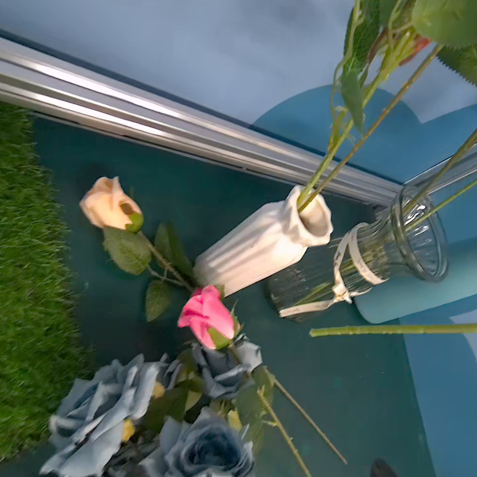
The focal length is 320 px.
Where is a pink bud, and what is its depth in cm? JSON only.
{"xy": [208, 314], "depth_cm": 29.0}
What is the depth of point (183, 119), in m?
0.324
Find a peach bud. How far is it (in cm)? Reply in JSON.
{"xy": [109, 204], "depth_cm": 30.5}
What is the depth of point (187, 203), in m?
0.392
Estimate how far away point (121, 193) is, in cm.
31.4
